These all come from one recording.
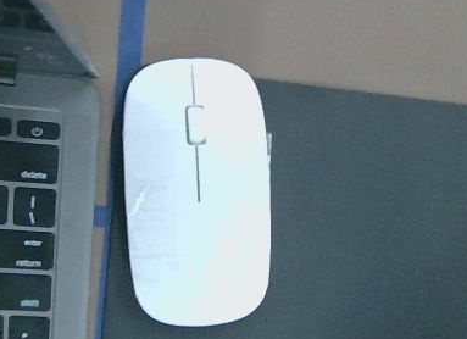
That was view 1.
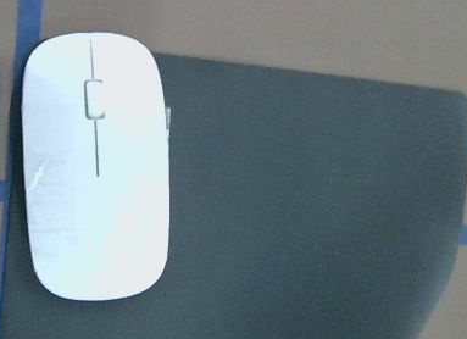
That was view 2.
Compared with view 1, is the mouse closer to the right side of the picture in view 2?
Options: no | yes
no
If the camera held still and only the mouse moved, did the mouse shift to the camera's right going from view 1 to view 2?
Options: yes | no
no
